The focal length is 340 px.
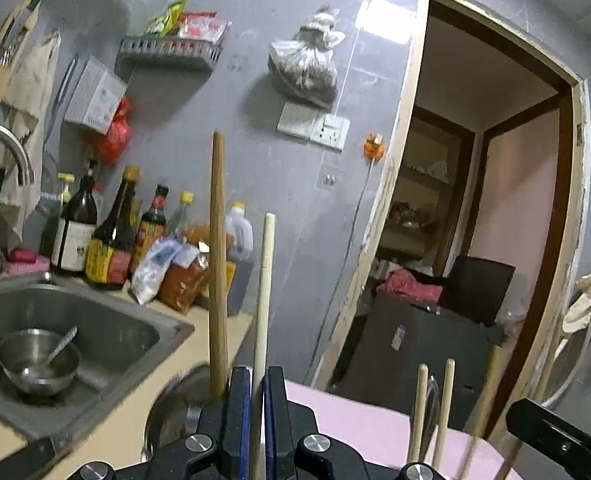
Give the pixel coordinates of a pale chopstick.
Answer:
(261, 316)

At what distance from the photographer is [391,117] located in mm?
839

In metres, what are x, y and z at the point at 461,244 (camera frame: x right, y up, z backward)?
(1.077, 0.007, -1.995)

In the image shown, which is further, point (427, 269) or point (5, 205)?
point (427, 269)

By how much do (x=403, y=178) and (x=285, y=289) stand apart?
1.669 m

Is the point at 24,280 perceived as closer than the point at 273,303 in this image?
Yes

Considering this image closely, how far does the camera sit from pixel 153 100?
81.5 centimetres

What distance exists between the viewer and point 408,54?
841 mm

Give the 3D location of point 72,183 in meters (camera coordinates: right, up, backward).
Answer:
(-0.531, 0.158, -0.682)

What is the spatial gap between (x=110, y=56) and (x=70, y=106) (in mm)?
204

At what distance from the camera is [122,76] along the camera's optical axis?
2.541ft

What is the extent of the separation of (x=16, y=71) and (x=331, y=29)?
742mm

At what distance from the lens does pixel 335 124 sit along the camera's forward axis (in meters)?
0.823

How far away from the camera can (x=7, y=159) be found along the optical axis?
436 millimetres

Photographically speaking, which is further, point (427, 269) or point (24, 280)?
point (427, 269)

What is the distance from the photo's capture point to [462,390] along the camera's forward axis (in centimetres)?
121.8

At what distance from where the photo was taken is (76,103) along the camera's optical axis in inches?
23.39

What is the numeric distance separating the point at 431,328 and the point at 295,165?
831 millimetres
